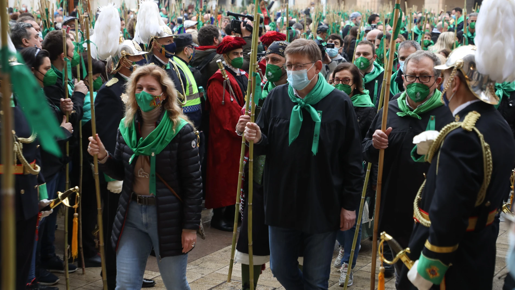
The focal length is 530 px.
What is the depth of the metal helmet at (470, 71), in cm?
255.7
